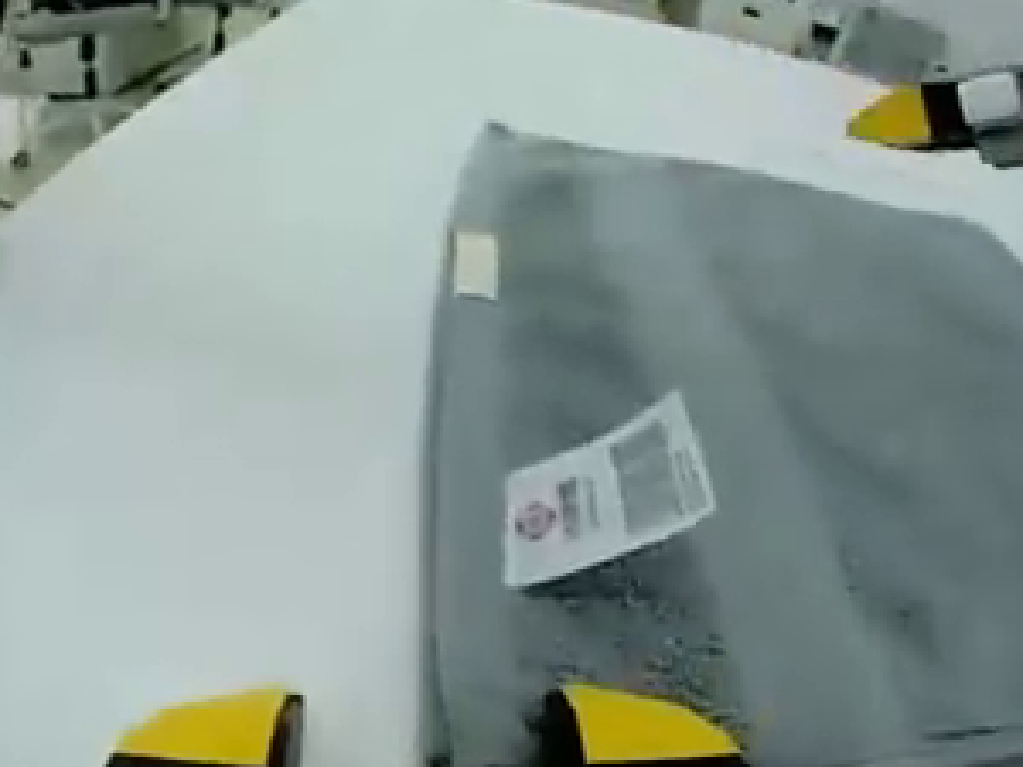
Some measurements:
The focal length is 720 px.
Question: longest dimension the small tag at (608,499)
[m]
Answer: It comes to about 0.048 metres.

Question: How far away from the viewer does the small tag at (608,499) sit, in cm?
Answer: The camera is 15.3 centimetres from the small tag at (608,499).

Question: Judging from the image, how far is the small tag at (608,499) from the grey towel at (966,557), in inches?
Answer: approx 4.7 inches

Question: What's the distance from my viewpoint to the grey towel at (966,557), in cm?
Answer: About 16.8 centimetres.

